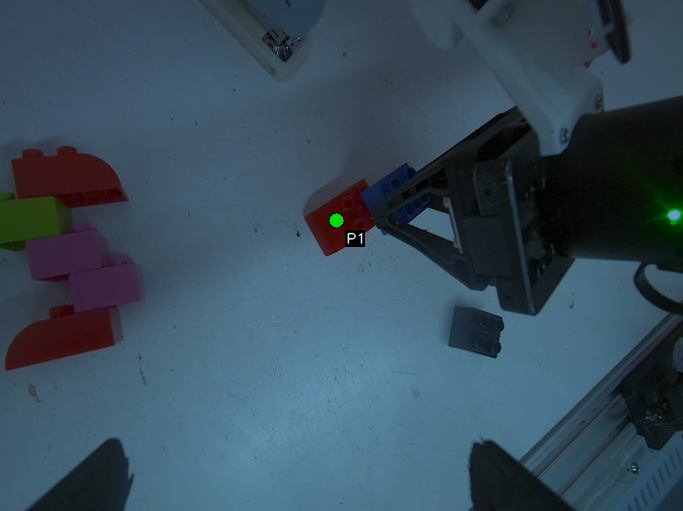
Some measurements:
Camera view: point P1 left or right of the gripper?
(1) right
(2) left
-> 1
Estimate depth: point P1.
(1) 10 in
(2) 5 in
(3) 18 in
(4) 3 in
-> 1
